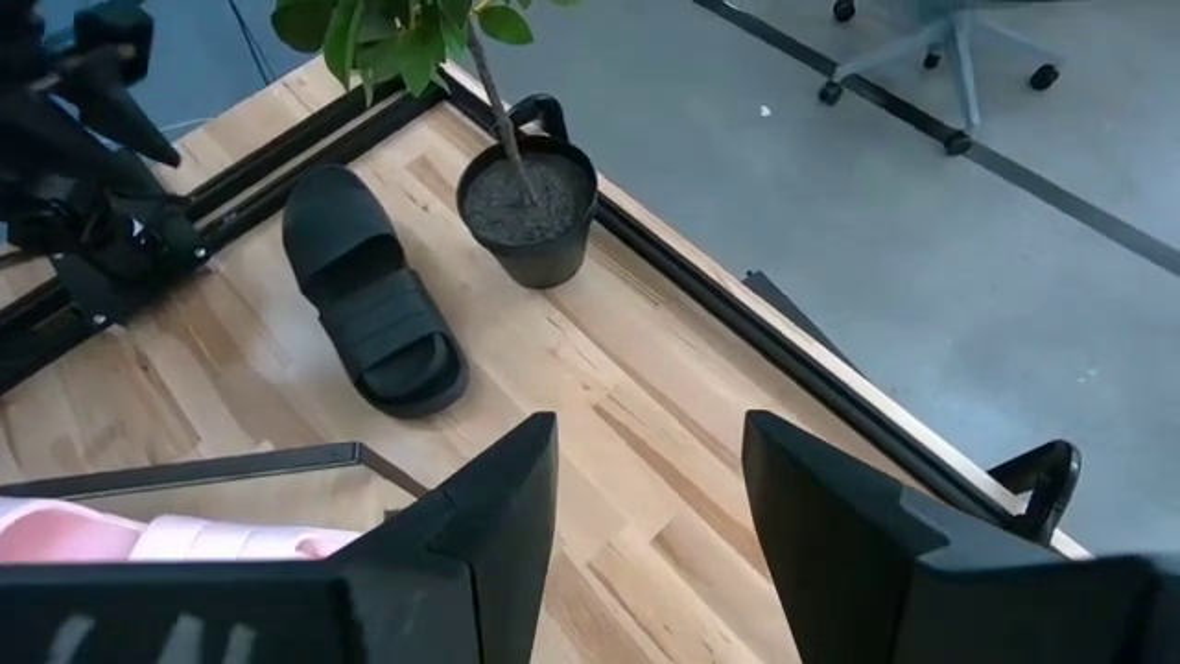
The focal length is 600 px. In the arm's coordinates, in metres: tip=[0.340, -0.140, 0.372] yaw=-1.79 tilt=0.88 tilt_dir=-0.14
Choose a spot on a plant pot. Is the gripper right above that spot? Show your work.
Plant pot: at (539, 248)
Going straight down, the gripper lands at: (663, 611)
Error right in the picture ~ -0.090 m
Error up in the picture ~ 0.267 m
Picture right, in the arm's axes = (cos(yaw), sin(yaw)) = (cos(-1.79), sin(-1.79)) = (-0.217, -0.976)
Picture up, in the arm's axes = (-sin(yaw), cos(yaw)) = (0.976, -0.217)
Move = error right * picture right + error up * picture up = -0.090 * (-0.217, -0.976) + 0.267 * (0.976, -0.217) = (0.280, 0.030) m
Target = tip + move = (0.340, -0.140) + (0.280, 0.030) = (0.620, -0.110) m
Distance to move = sqrt(0.280**2 + 0.030**2) = 0.282 m
Lined up (within 0.02 m)? 0.282 >= 0.02, so no
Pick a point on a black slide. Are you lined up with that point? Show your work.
Black slide: at (382, 321)
Going straight down, the gripper lands at: (663, 611)
Error right in the picture ~ -0.228 m
Error up in the picture ~ 0.220 m
Picture right, in the arm's axes = (cos(yaw), sin(yaw)) = (cos(-1.79), sin(-1.79)) = (-0.217, -0.976)
Picture up, in the arm's axes = (-sin(yaw), cos(yaw)) = (0.976, -0.217)
Move = error right * picture right + error up * picture up = -0.228 * (-0.217, -0.976) + 0.220 * (0.976, -0.217) = (0.264, 0.175) m
Target = tip + move = (0.340, -0.140) + (0.264, 0.175) = (0.604, 0.035) m
Distance to move = sqrt(0.264**2 + 0.175**2) = 0.317 m
Lined up (within 0.02 m)? 0.317 >= 0.02, so no
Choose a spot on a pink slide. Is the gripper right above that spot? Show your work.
Pink slide: at (56, 532)
Going straight down, the gripper lands at: (663, 611)
Error right in the picture ~ -0.283 m
Error up in the picture ~ 0.017 m
Picture right, in the arm's axes = (cos(yaw), sin(yaw)) = (cos(-1.79), sin(-1.79)) = (-0.217, -0.976)
Picture up, in the arm's axes = (-sin(yaw), cos(yaw)) = (0.976, -0.217)
Move = error right * picture right + error up * picture up = -0.283 * (-0.217, -0.976) + 0.017 * (0.976, -0.217) = (0.078, 0.273) m
Target = tip + move = (0.340, -0.140) + (0.078, 0.273) = (0.418, 0.133) m
Distance to move = sqrt(0.078**2 + 0.273**2) = 0.284 m
Lined up (within 0.02 m)? 0.284 >= 0.02, so no
